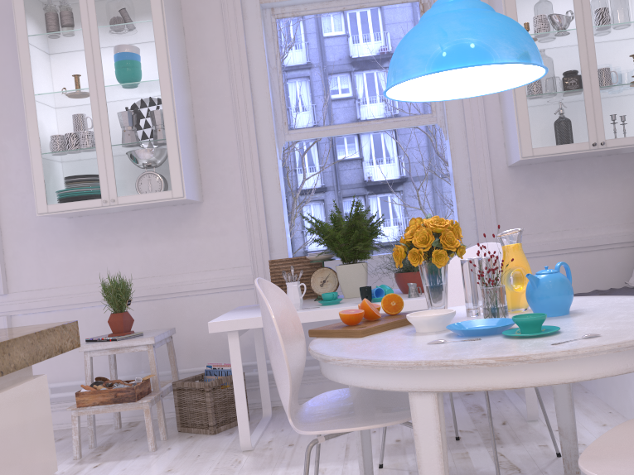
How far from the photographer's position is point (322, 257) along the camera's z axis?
386 centimetres

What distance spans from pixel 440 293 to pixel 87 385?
224 cm

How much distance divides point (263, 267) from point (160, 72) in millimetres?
1241

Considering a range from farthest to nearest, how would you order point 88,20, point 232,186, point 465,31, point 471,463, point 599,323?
1. point 232,186
2. point 88,20
3. point 471,463
4. point 465,31
5. point 599,323

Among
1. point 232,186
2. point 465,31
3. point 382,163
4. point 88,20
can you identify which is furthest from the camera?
point 382,163

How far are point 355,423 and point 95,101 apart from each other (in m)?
2.74

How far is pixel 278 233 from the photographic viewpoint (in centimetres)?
438

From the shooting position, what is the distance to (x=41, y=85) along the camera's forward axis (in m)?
4.05

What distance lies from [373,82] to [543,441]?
93.6 inches

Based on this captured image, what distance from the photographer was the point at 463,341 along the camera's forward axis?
187cm

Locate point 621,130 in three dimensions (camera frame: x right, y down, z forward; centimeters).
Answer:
(160, -57, 379)

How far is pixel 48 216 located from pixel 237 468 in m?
1.89

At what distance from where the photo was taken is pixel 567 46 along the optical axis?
3.81 m

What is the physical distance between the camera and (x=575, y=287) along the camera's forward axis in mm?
4203

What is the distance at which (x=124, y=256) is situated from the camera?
4.42 metres

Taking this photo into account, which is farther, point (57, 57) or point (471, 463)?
point (57, 57)

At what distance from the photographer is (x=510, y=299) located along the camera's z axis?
7.57 ft

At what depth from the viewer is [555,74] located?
3.82 m

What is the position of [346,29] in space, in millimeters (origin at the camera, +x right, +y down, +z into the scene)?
(182, -1264, 4458)

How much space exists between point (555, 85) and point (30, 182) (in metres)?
3.07

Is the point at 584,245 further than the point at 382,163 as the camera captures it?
No

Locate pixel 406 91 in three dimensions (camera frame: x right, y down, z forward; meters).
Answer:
(0.33, -0.55, 2.73)
